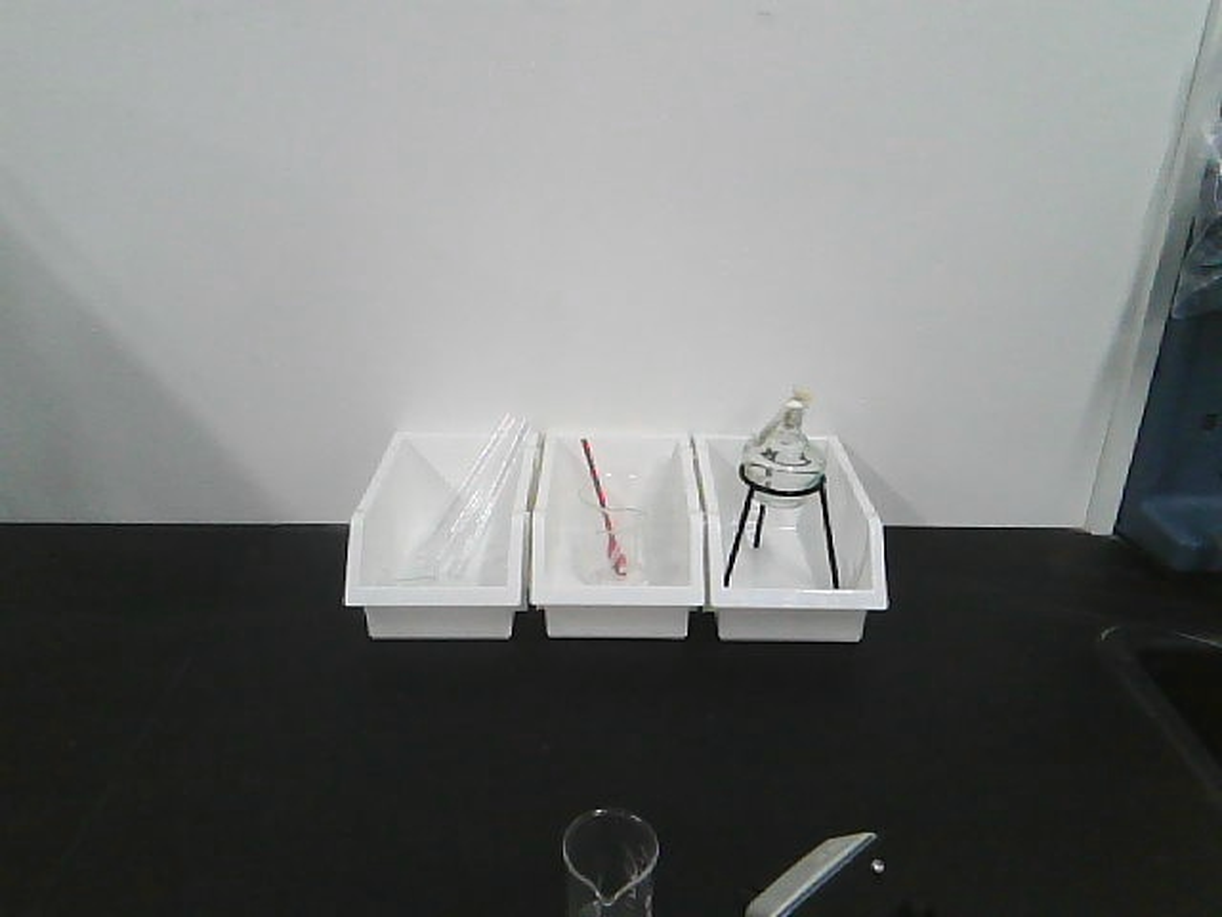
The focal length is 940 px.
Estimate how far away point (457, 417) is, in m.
1.01
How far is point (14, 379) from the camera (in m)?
0.98
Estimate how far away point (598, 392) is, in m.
0.99
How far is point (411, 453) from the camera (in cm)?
100.3
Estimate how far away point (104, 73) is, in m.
0.86
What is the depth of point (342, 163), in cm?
90.2
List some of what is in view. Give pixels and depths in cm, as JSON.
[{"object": "small beaker in bin", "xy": [627, 522], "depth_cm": 100.1}, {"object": "clear glass tubes", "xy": [480, 503], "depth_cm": 99.8}, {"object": "red striped stirring rod", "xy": [619, 560], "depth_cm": 96.0}, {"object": "blue cabinet at right", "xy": [1171, 503], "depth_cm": 99.2}]
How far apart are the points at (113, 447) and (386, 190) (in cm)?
42.6
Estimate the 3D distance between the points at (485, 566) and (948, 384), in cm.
51.9
